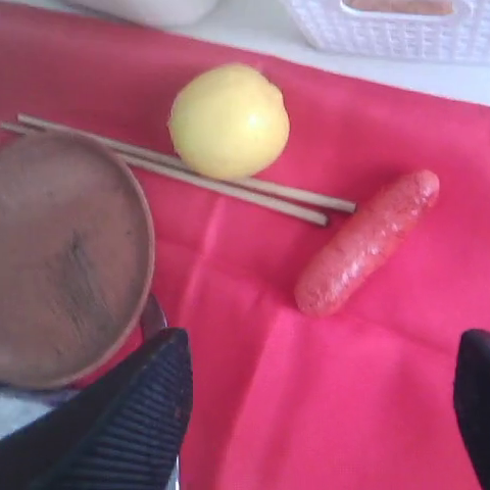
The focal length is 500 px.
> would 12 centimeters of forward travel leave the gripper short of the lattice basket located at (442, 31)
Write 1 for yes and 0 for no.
1
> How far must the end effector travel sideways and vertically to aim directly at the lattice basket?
5.9 centimeters to the right, 7.6 centimeters up.
